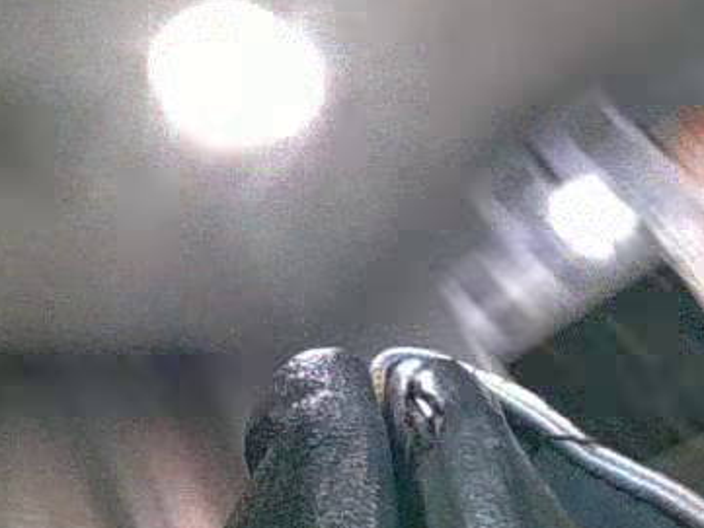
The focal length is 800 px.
**Question:** In the actual world, the spot at pixel (451, 367) is how far from the spot at pixel (445, 415) (centimetres)? A rough figure will do.
**Answer:** 1

**Question:** In the actual world, the spot at pixel (316, 437) is how far from the spot at pixel (437, 445) (centimetres)? A rough figure will do.
**Answer:** 1

**Question:** The spot at pixel (445, 415) — depth (centimetres)? A rough figure will do.
**Answer:** 8

**Question:** Tell me the distance between the camera and the spot at pixel (305, 435). In centimetres, please. A rough figure will do.
**Answer:** 7

**Question:** Work out how far the spot at pixel (451, 367) is from the camera's viewpoint. In centimetres, please. A rough figure will do.
**Answer:** 9

**Question:** Is the spot at pixel (316, 437) at less than 20 cm from the camera?
**Answer:** yes

